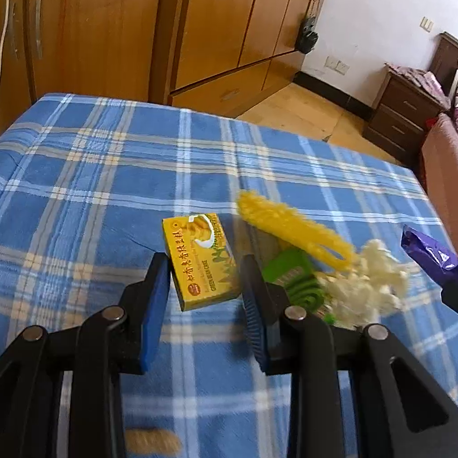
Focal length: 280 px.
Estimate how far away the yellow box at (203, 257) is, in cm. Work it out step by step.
Actual size ≈ 2.6 cm
Opposite edges: (172, 265), (231, 251)
Size in pixels = sqrt((231 - 172)^2 + (265 - 251)^2) = 61 px
Depth = focal length * actual size / size in pixels = 280 * 2.6 / 61 = 11.9 cm
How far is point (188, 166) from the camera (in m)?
0.259
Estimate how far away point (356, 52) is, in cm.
166.3
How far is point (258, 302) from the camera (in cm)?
8.3
